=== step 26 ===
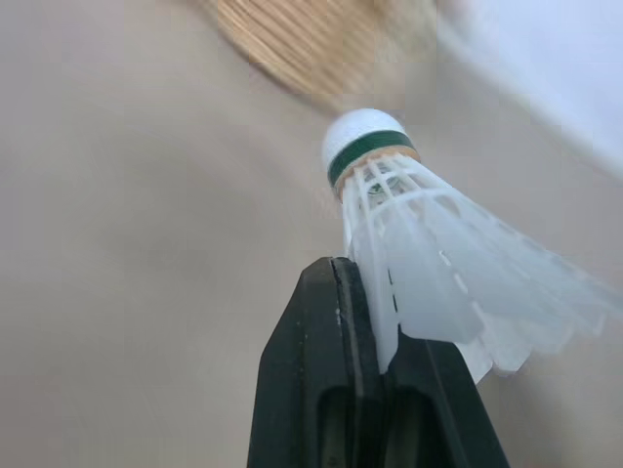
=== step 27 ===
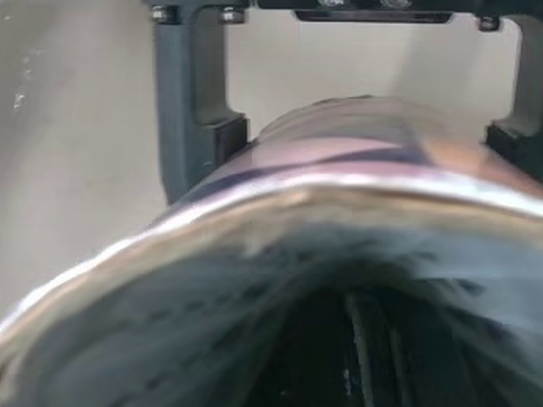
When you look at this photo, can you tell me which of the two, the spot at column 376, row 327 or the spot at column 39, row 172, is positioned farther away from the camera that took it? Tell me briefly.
The spot at column 39, row 172 is deeper.
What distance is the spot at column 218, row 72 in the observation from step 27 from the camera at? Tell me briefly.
It's about 12.0 cm away.
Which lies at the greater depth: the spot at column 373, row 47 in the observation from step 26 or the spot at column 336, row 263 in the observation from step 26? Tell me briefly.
The spot at column 373, row 47 in the observation from step 26, by depth.
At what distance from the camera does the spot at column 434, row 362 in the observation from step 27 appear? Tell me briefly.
It's 6.5 cm away.
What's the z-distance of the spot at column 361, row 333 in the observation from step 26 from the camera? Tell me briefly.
It's 6.3 cm away.
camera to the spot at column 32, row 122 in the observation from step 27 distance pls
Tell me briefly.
Looks like 21.2 cm.
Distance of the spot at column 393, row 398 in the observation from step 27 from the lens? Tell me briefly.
6.1 cm from the camera.
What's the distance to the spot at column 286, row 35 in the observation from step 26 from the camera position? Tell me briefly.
Somewhere near 33.5 cm.
